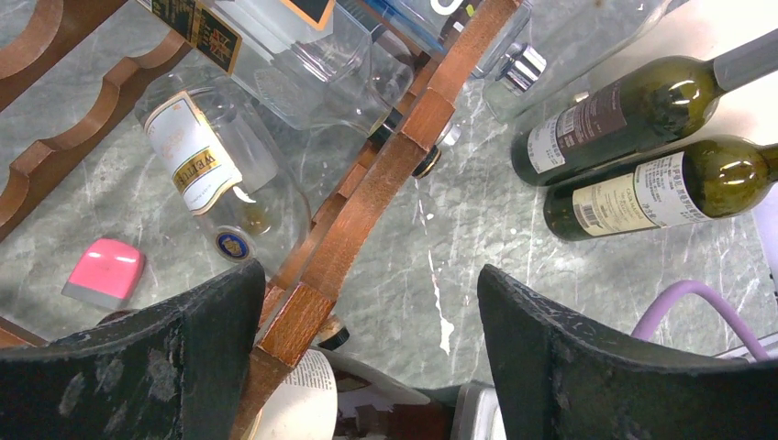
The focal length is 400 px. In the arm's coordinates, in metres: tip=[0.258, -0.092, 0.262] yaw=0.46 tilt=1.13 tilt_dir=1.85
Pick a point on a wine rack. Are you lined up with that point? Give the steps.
Wine rack: at (304, 288)
Going straight down, the gripper lands at: (288, 290)
Offset right in the picture ≈ -0.025 m (as if seen from straight overhead; perspective puts the point's pixel right of the landing spot)
Offset up in the picture ≈ -0.009 m
Picture right, in the arm's axes = (cos(yaw), sin(yaw)) = (cos(0.46), sin(0.46)) = (0.896, 0.444)
Picture up, in the arm's axes = (-sin(yaw), cos(yaw)) = (-0.444, 0.896)
Move = offset right × picture right + offset up × picture up = -0.025 × (0.896, 0.444) + (-0.009) × (-0.444, 0.896) = (-0.018, -0.019) m
New position = tip + move = (0.258, -0.092) + (-0.018, -0.019) = (0.240, -0.111) m
Length of the move = √((-0.018)² + (-0.019)²) = 0.026 m
Lined up (within 0.02 m)? 0.026 ≥ 0.02, so no
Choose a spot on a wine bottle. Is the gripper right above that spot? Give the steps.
Wine bottle: at (650, 109)
Going straight down, the gripper lands at: (288, 290)
Offset right in the picture ≈ 0.264 m
Offset up in the picture ≈ 0.149 m
Picture right, in the arm's axes = (cos(yaw), sin(yaw)) = (cos(0.46), sin(0.46)) = (0.896, 0.444)
Picture up, in the arm's axes = (-sin(yaw), cos(yaw)) = (-0.444, 0.896)
Move = offset right × picture right + offset up × picture up = 0.264 × (0.896, 0.444) + 0.149 × (-0.444, 0.896) = (0.170, 0.251) m
New position = tip + move = (0.258, -0.092) + (0.170, 0.251) = (0.428, 0.159) m
Length of the move = √(0.170² + 0.251²) = 0.303 m
Lined up (within 0.02 m)? 0.303 ≥ 0.02, so no
